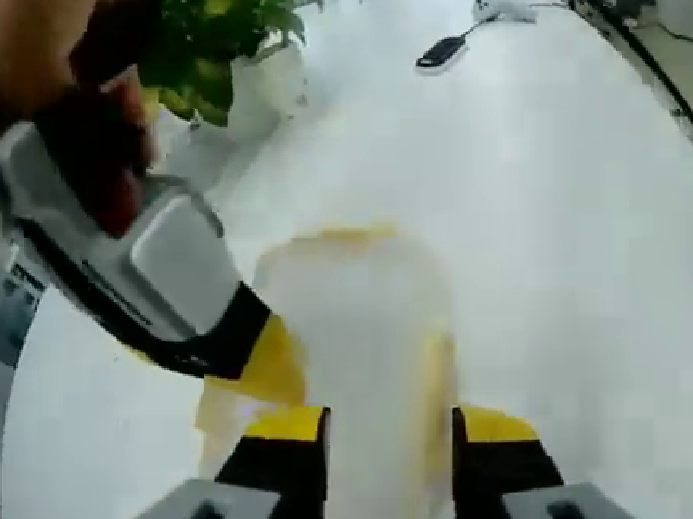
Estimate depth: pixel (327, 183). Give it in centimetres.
34.2
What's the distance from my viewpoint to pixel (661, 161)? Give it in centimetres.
19.7
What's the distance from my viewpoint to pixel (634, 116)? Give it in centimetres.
23.6
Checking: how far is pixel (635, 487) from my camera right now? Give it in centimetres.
10.0
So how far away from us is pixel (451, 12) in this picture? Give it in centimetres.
57.9
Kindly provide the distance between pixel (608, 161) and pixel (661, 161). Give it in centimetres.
6.0
